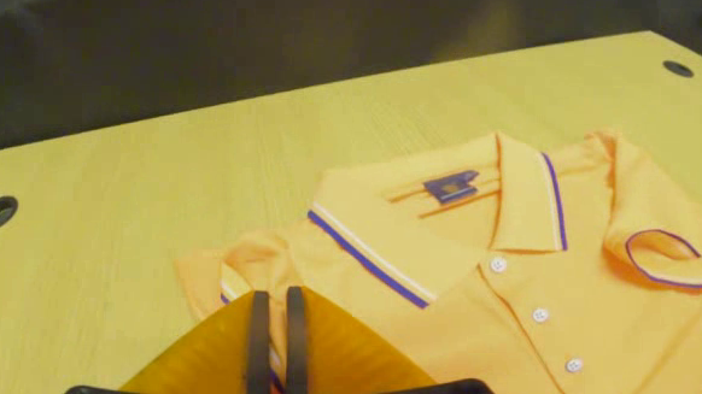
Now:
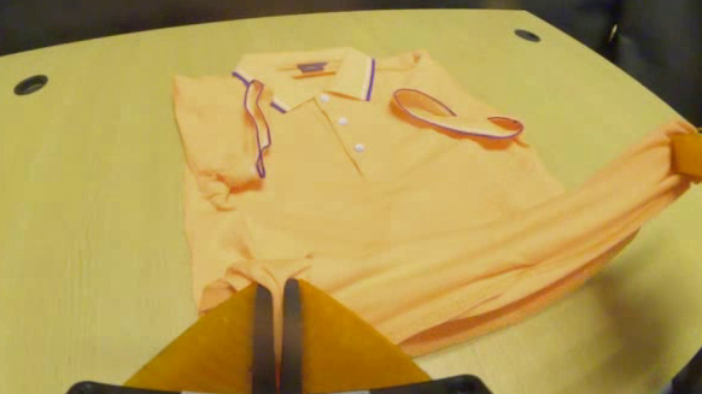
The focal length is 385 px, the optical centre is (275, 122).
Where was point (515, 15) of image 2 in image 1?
[650, 39]
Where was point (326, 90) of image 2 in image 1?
[498, 249]
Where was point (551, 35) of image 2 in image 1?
[699, 65]
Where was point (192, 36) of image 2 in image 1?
[233, 125]
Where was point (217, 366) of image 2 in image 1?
on the gripper
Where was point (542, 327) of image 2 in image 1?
out of view
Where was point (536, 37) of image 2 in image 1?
[687, 71]
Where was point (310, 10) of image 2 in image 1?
[411, 64]
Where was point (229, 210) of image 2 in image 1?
out of view
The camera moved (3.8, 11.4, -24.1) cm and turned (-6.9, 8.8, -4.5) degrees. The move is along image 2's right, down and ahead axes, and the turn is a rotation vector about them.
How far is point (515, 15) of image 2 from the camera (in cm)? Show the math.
In image 1: (650, 39)
Lens distortion: too large to triangulate
Depth by eye ≈ 71.6 cm
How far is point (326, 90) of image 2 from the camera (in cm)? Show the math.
In image 1: (498, 249)
Lens distortion: too large to triangulate
Depth by eye ≈ 45.1 cm
